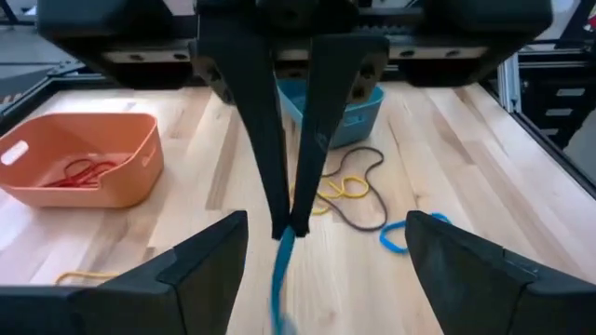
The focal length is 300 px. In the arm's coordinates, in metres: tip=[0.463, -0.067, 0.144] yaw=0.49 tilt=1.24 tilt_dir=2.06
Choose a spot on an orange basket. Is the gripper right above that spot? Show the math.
Orange basket: at (80, 172)
Going straight down, the gripper lands: below the picture
Gap right in the picture ≈ -0.269 m
Gap up in the picture ≈ 0.195 m
Picture right, in the arm's axes = (cos(yaw), sin(yaw)) = (cos(0.49), sin(0.49)) = (0.882, 0.471)
Picture up, in the arm's axes = (-sin(yaw), cos(yaw)) = (-0.471, 0.882)
Move = gap right × picture right + gap up × picture up = -0.269 × (0.882, 0.471) + 0.195 × (-0.471, 0.882) = (-0.329, 0.045) m
Goal = tip + move = (0.463, -0.067) + (-0.329, 0.045) = (0.134, -0.022) m
Distance to move = √((-0.329)² + 0.045²) = 0.332 m
Lined up (within 0.02 m)? 0.332 ≥ 0.02, so no
